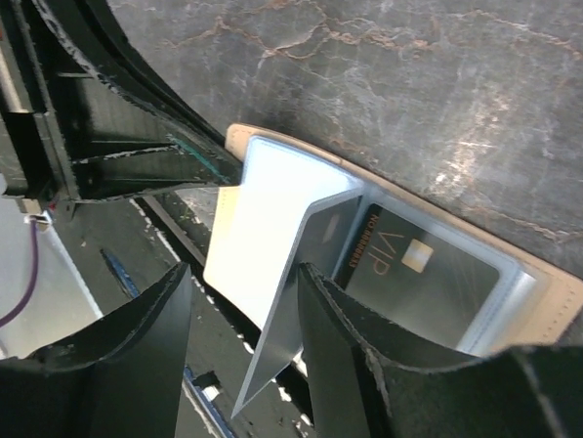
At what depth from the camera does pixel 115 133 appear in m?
0.186

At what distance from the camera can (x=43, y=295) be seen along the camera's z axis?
1.493 ft

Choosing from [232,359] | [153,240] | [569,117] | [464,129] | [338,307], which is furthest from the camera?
[153,240]

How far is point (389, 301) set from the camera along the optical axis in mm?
176

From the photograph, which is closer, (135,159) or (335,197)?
(335,197)

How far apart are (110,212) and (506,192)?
0.293 metres

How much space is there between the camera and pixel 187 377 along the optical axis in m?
0.277

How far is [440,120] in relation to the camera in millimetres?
169

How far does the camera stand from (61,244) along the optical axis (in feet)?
1.350

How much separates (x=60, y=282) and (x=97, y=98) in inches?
12.47

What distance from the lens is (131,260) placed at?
1.061ft

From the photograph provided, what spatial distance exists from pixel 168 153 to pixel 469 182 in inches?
5.11

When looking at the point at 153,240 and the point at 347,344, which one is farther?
the point at 153,240

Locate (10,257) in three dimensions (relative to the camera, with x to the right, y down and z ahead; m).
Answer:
(-0.385, 0.053, 0.538)

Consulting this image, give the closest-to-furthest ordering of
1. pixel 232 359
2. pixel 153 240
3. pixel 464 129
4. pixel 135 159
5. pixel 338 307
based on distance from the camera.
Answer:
1. pixel 338 307
2. pixel 464 129
3. pixel 135 159
4. pixel 232 359
5. pixel 153 240

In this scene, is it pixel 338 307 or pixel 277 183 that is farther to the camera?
pixel 277 183

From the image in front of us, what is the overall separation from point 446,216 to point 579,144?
0.046 m

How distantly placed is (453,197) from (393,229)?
25 millimetres

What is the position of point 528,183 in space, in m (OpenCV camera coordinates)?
(0.080, -0.012, 0.151)

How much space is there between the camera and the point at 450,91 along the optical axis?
16.6 centimetres

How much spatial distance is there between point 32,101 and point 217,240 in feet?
0.386

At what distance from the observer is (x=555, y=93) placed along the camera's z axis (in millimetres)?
145

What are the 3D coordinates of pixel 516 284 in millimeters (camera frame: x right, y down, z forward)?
(74, 22, 147)
